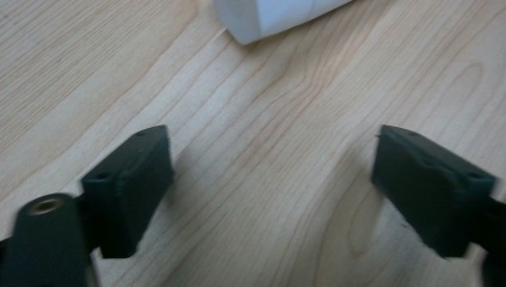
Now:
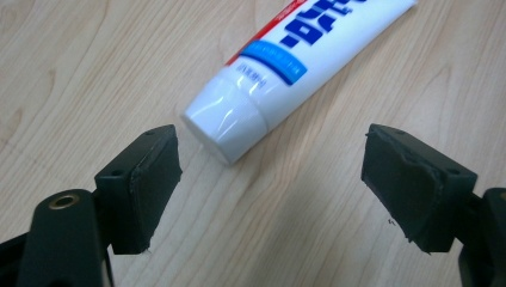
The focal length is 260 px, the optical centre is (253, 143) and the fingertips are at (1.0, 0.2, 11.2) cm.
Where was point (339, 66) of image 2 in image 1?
out of view
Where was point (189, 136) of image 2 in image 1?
[207, 22]
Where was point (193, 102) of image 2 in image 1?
out of view
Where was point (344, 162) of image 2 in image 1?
[389, 76]
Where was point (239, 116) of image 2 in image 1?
out of view
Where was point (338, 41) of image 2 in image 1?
out of view
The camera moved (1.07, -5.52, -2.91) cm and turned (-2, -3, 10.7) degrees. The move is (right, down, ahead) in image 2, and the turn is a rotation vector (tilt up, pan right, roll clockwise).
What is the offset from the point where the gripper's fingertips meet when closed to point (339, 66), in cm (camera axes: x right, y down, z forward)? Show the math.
In image 1: out of view, so can't triangulate
Depth ≈ 14.1 cm
Right of the camera = (x − centre x) × depth ÷ focal length = (339 − 253) × 14.1 ÷ 260 = 4.7 cm
Down from the camera = (y − centre y) × depth ÷ focal length = (66 − 143) × 14.1 ÷ 260 = -4.2 cm
Offset = (right, down, depth) − fingertips = (4.7, -4.2, 14.1) − (1.0, 0.2, 11.2) = (3.7, -4.4, 2.9) cm
Between the fingers? no
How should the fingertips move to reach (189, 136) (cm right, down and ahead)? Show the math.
In image 1: (207, 22)
Lens distortion: small
With the camera's turn undone = (207, 22) rotated by (2, 3, -10.7) degrees = (198, 22)
Disparity in y = 22 − 136 = -114 px
Pixels from centre = 22 − 143 = -121 px
Depth = (focal length × move down − pixels from centre × move ahead) ÷ disparity = (260 × (-5.52) − (-121) × (-2.91)) ÷ (-114) = (-1435.2 − 352.11) ÷ (-114) = -1787.31 ÷ (-114) = 15.7 cm
Right of the camera = (x − centre x) × depth ÷ focal length = (189 − 253) × 15.7 ÷ 260 = -3.9 cm
Down from the camera = (y − centre y) × depth ÷ focal length = (136 − 143) × 15.7 ÷ 260 = -0.4 cm
Offset = (right, down, depth) − fingertips = (-3.9, -0.4, 15.7) − (1.0, 0.2, 11.2) = (-4.9, -0.6, 4.5) cm
Between the fingers? no
